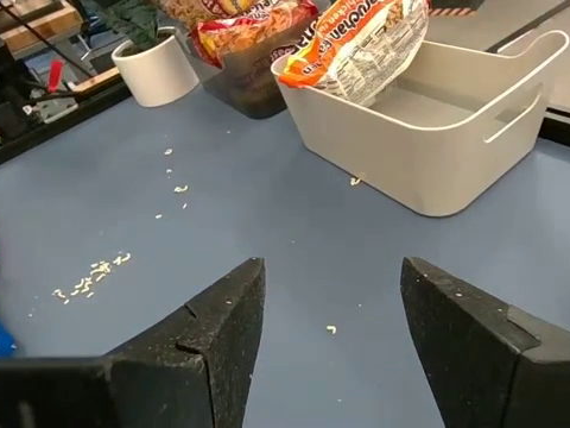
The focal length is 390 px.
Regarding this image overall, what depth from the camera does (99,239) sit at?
365mm

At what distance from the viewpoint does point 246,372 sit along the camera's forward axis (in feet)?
0.28

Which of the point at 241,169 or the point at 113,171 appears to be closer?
the point at 241,169

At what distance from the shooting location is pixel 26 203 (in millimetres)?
454

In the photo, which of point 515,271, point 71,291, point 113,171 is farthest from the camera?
point 113,171

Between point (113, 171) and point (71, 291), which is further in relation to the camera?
point (113, 171)

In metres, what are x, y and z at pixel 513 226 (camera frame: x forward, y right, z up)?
(0.248, 0.151, -0.008)

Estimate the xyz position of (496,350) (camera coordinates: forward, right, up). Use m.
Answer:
(0.063, 0.035, -0.023)

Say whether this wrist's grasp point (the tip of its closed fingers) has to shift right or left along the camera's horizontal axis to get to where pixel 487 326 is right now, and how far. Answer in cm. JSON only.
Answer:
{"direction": "right", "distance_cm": 1.8}

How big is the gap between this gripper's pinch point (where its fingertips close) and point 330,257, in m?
0.17

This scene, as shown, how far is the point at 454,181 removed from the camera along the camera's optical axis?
0.791ft

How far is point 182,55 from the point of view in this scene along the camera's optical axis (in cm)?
53.3

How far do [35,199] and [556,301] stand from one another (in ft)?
1.67

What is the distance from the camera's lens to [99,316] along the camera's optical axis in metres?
0.30

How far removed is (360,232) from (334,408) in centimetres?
12.4

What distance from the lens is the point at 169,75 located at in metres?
0.53

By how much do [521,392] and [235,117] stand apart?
442mm

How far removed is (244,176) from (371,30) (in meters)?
0.17

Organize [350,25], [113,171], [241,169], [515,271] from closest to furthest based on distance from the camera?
[515,271]
[350,25]
[241,169]
[113,171]

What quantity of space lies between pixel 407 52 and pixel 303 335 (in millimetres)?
237

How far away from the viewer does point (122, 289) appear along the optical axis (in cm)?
30.9

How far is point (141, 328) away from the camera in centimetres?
27.7

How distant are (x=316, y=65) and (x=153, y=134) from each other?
273 mm

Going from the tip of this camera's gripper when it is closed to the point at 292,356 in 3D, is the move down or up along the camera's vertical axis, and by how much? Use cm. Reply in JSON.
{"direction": "down", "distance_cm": 6.5}

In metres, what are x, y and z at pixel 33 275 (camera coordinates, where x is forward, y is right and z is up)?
(0.354, -0.222, -0.054)

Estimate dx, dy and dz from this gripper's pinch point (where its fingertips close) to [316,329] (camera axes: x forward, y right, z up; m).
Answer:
(0.128, 0.002, -0.052)

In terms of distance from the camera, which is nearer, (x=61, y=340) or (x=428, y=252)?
(x=428, y=252)
